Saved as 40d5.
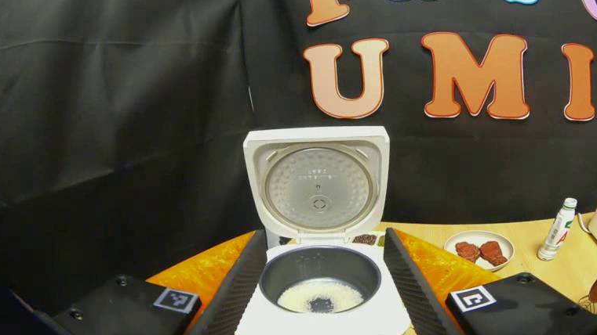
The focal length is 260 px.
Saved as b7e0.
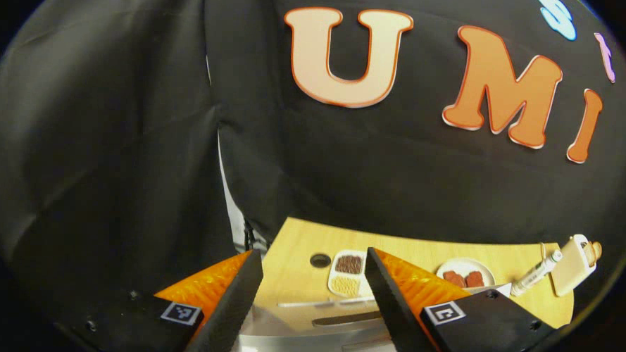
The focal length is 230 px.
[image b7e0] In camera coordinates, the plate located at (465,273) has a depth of 0.460 m.
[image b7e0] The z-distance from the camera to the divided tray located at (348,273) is 0.493 m.
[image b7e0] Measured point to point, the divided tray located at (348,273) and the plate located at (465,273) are 0.334 m apart.
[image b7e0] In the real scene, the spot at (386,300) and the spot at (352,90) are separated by 0.529 m, point to point.
